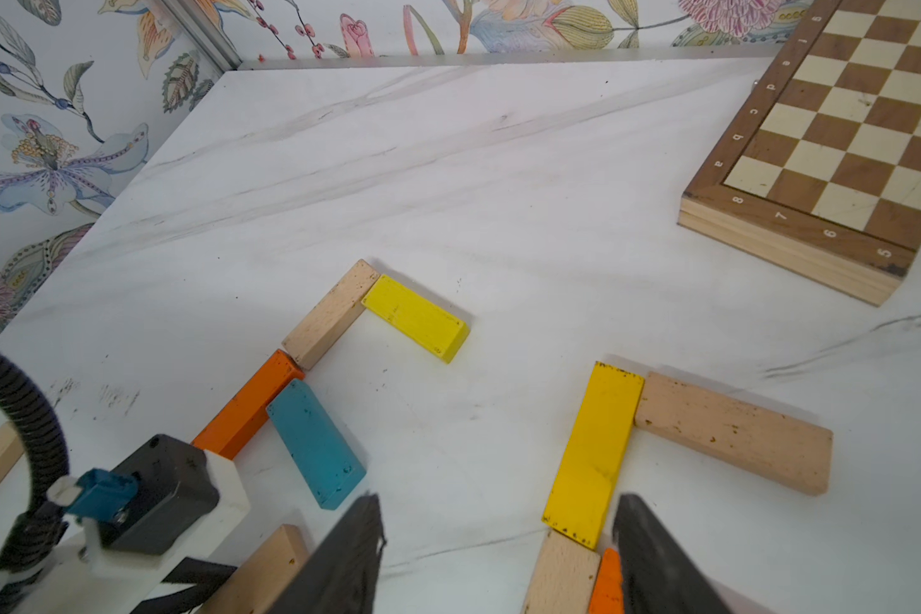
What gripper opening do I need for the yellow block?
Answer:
Around 0.030 meters
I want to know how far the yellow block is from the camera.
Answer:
Around 0.237 meters
